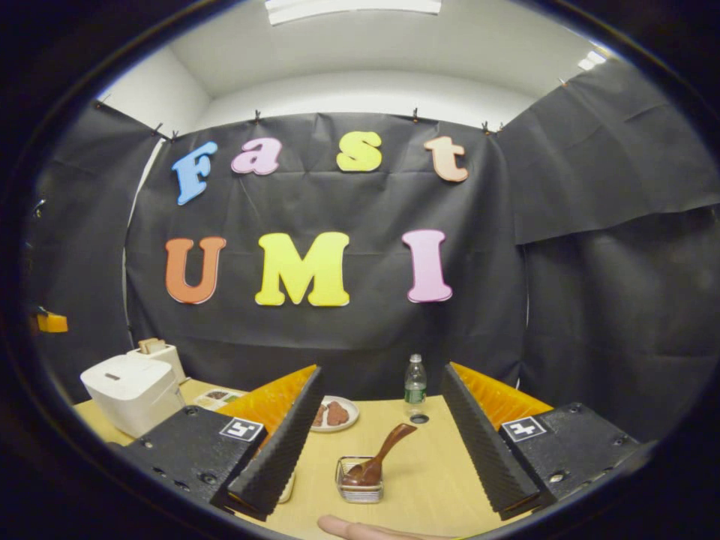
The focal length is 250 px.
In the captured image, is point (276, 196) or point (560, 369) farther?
point (276, 196)

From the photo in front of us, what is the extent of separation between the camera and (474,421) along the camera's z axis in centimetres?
7.6

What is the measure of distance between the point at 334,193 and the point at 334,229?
6.57 inches

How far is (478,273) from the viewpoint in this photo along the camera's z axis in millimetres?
856

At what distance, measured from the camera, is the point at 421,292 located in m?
0.827

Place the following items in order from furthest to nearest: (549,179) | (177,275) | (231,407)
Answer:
(177,275) > (549,179) > (231,407)

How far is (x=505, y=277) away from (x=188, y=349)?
1348 mm

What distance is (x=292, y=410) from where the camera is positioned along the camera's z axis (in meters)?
0.090

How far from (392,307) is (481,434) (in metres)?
0.769

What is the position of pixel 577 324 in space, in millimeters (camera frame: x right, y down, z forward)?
(718, 202, 528)

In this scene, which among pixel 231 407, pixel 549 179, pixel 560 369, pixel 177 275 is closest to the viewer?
pixel 231 407

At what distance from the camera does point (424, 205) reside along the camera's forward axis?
88.1 cm

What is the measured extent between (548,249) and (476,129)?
0.794m

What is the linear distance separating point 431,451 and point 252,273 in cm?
85.5

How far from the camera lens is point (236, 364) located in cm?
77.9

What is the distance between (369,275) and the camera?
2.798 feet

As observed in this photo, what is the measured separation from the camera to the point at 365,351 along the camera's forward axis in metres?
0.809

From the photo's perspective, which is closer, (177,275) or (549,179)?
(549,179)

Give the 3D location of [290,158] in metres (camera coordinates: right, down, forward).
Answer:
(-0.302, -0.533, 0.888)

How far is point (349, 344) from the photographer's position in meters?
0.809

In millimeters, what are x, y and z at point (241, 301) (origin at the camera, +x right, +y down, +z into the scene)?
(-446, 129, 820)

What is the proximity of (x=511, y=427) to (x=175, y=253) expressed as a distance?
3.696ft

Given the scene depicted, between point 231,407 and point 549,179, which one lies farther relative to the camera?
point 549,179
